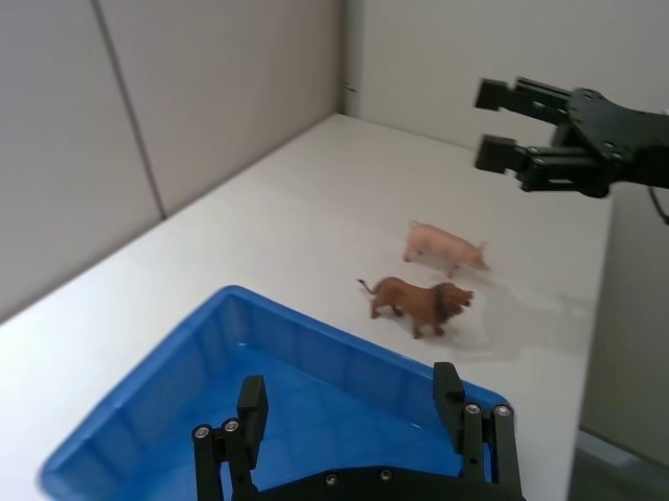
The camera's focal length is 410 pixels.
(1) Check: point 417,166 nearer than 1 meter to camera? Return a boolean.
Solution: True
(2) Compared with point 271,144, is point 8,176 farther from the camera? Return a boolean.
Solution: False
(3) What is the distance between the camera and point 271,453?
Solution: 0.307 meters
